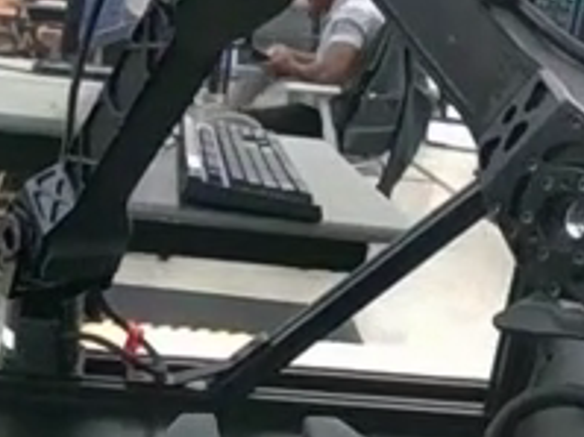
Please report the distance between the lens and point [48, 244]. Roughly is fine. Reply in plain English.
Point [48, 244] lies at roughly 63 centimetres from the camera.
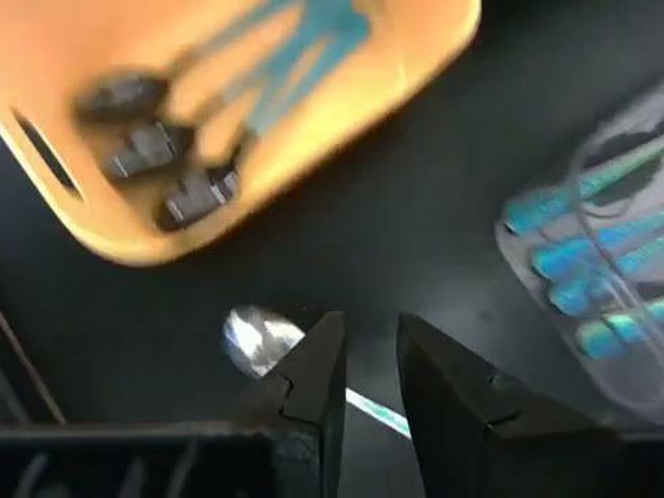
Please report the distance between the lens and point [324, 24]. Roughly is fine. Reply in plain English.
Point [324, 24] lies at roughly 27 centimetres from the camera.
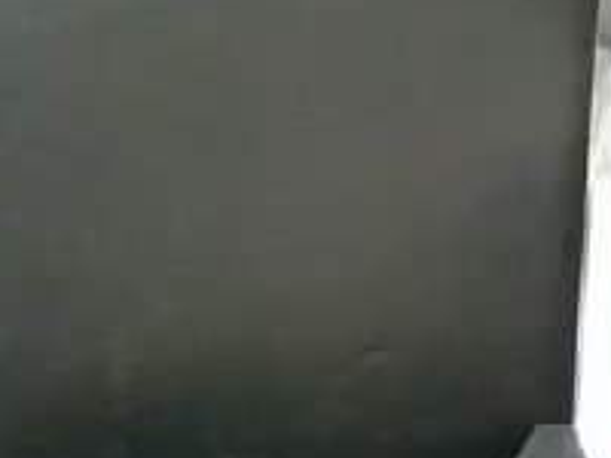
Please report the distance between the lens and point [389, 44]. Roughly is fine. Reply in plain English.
Point [389, 44] lies at roughly 10 centimetres from the camera.
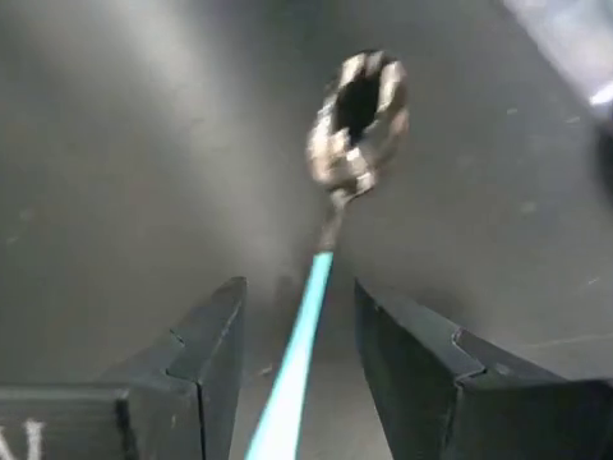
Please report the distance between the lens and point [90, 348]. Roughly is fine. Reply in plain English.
Point [90, 348] lies at roughly 16 centimetres from the camera.
